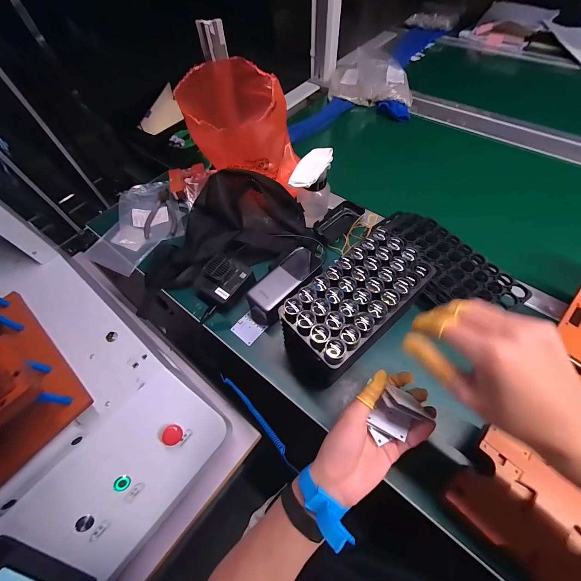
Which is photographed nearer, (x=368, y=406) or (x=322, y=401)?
(x=368, y=406)

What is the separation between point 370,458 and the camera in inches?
11.73

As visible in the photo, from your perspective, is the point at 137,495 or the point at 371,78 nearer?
the point at 137,495

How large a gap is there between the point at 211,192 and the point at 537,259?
0.65 meters

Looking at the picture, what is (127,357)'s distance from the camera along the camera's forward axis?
0.44 m

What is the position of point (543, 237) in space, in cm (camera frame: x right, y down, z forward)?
(51.8, -10.9, 55.5)

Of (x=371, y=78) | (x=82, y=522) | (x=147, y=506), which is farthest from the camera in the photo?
(x=371, y=78)

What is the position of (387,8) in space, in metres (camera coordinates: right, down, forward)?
(0.601, -1.760, 1.673)

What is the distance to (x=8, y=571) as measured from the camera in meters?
0.33

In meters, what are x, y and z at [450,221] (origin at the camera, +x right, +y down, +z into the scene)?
(0.395, -0.170, 0.668)

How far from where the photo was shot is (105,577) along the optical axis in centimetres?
38.2

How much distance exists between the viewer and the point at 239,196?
1.556ft

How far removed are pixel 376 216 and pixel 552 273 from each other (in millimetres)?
349

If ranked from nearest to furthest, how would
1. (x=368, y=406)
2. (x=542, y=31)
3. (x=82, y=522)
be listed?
(x=368, y=406) → (x=82, y=522) → (x=542, y=31)

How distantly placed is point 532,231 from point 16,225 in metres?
0.99

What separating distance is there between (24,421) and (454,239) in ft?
2.17

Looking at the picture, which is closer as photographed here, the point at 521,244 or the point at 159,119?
the point at 521,244

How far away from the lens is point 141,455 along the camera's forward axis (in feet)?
1.35

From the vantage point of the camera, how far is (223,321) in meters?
0.44

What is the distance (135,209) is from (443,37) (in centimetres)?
118.2

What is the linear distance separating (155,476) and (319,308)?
1.223ft

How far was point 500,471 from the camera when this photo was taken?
0.30m

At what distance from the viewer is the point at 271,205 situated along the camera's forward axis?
0.50 meters
